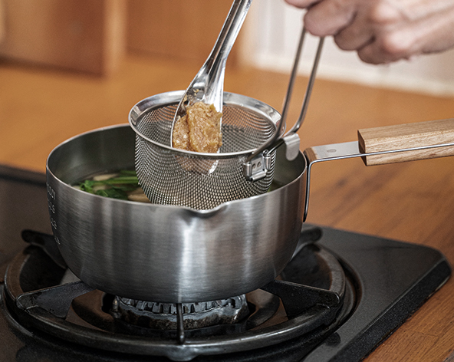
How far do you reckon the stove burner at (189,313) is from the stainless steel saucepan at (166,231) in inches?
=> 3.5
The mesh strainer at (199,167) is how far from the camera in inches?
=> 24.4
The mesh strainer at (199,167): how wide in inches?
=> 3.7
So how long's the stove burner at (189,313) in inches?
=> 3.6
